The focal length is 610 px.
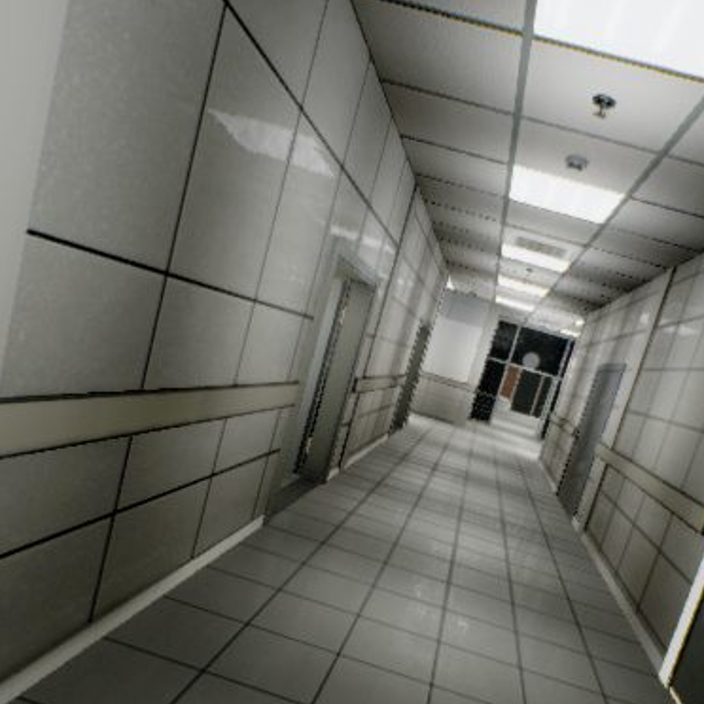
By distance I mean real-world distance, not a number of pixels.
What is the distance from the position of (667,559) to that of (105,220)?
13.7 feet

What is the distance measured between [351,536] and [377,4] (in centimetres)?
356

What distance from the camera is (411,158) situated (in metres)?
6.00

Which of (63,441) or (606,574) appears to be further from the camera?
(606,574)

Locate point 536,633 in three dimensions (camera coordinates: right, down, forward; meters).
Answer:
(1.25, 1.90, 3.74)

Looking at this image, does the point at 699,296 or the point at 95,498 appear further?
the point at 699,296

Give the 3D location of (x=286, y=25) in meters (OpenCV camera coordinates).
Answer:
(-0.26, -1.42, 3.03)

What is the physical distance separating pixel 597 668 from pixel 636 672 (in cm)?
32

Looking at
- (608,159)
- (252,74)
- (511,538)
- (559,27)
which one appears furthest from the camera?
(511,538)

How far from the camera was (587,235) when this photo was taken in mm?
6579

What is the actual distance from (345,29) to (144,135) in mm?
1958

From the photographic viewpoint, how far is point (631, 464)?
5.63 m

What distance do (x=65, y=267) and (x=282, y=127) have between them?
1.60m

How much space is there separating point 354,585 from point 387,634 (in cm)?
62

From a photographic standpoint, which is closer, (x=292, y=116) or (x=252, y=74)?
(x=252, y=74)

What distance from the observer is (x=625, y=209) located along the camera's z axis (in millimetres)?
5361

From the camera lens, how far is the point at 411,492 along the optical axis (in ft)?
22.6

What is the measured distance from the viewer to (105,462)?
2419 mm

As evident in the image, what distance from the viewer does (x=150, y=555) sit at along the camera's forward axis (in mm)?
2961

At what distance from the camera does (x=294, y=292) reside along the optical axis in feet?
13.1

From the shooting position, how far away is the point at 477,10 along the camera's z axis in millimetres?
3291

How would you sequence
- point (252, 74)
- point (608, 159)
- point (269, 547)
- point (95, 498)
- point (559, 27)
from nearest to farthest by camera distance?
point (95, 498)
point (252, 74)
point (559, 27)
point (269, 547)
point (608, 159)

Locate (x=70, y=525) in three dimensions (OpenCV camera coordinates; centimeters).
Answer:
(-103, 66, 230)
